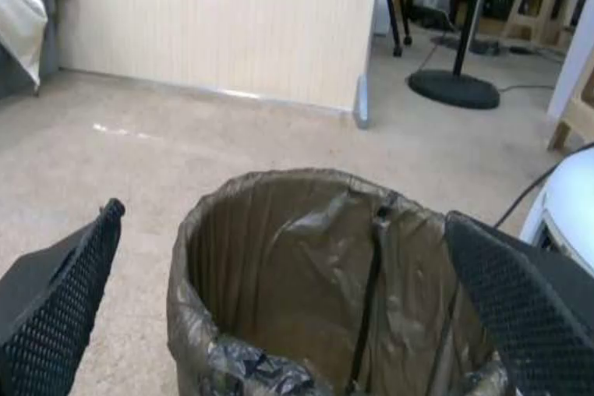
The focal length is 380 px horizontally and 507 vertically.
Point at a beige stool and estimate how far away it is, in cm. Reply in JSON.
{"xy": [544, 25], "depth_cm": 266.2}
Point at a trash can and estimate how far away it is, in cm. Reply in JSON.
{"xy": [331, 348], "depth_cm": 43.0}
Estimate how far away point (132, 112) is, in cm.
119.1
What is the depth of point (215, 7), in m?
1.309
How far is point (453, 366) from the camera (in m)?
0.302
